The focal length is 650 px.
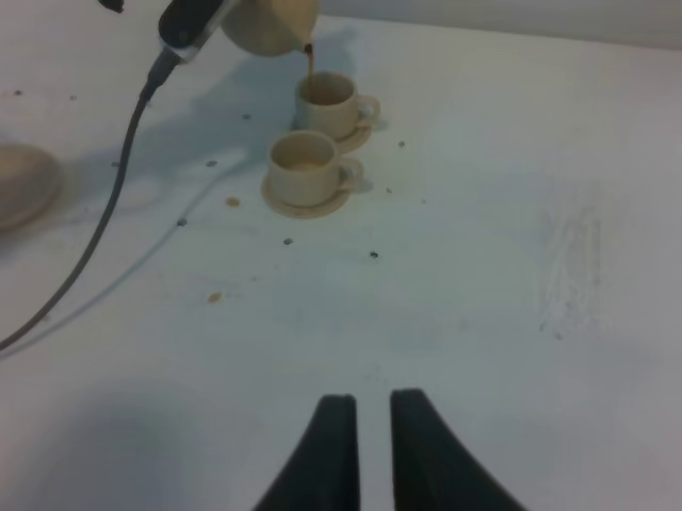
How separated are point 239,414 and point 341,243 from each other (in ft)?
0.530

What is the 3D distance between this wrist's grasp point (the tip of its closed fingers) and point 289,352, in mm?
330

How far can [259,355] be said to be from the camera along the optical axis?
44.4cm

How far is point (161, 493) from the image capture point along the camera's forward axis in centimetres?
10.8

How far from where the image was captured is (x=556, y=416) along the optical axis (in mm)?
419

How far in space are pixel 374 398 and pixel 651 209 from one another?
29.6cm

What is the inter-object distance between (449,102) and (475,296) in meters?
0.242

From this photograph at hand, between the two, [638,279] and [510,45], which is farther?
[510,45]

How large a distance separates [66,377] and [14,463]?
0.199 feet

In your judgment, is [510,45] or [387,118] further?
[510,45]

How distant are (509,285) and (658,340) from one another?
10.6 cm

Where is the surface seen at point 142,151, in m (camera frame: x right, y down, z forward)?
(-0.181, -0.094, 0.587)

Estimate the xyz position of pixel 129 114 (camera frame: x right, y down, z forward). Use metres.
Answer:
(-0.205, -0.136, 0.626)

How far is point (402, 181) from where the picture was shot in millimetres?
562

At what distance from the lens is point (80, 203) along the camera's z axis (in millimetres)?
540

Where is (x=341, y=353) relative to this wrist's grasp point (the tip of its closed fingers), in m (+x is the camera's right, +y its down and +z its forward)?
(-0.004, 0.037, 0.325)

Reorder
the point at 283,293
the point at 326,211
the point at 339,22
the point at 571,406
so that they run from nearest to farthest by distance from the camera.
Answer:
the point at 571,406 < the point at 283,293 < the point at 326,211 < the point at 339,22

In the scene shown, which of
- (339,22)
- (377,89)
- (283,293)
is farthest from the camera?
(339,22)

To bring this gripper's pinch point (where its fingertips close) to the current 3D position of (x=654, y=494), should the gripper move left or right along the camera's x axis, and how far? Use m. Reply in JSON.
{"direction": "right", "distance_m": 0.040}

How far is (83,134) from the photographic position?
0.604 meters

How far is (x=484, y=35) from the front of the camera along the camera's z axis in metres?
0.730

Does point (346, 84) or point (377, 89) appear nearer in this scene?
point (346, 84)

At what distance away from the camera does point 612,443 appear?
0.329ft

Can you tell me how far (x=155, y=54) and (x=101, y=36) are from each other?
0.076m

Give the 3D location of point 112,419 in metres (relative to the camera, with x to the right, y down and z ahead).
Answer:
(-0.145, 0.103, 0.411)

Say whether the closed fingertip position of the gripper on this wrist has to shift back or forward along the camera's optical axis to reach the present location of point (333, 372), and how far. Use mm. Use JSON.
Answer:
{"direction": "forward", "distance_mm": 316}

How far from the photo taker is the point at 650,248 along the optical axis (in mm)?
516
